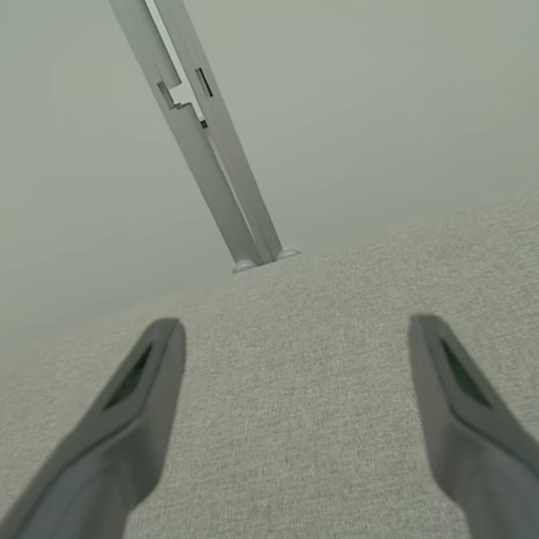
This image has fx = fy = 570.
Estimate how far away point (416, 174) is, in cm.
73.5
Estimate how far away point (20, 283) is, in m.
0.86
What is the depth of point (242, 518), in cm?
25.4
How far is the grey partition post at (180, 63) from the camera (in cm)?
72.4
